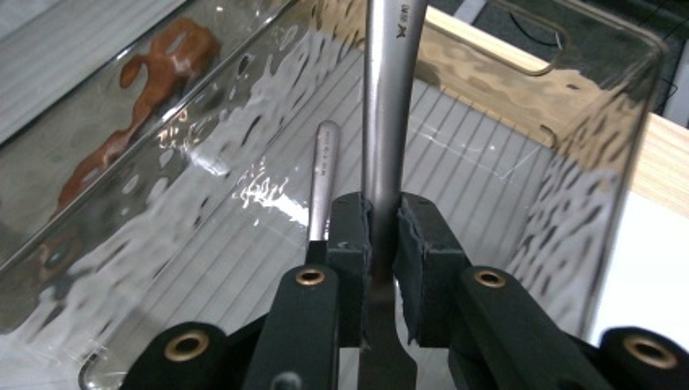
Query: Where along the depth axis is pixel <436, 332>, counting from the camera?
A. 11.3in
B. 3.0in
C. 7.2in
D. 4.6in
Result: B
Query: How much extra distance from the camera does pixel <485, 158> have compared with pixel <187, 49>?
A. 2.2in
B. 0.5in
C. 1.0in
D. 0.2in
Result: A
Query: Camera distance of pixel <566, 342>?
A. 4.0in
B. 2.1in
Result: B
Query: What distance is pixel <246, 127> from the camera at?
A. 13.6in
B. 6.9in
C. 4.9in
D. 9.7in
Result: B
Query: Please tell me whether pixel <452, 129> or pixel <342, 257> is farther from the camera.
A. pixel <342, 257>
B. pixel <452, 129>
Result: B
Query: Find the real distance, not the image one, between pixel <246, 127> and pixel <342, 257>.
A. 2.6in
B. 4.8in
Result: B
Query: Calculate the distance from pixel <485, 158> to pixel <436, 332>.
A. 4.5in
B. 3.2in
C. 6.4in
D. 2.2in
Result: C
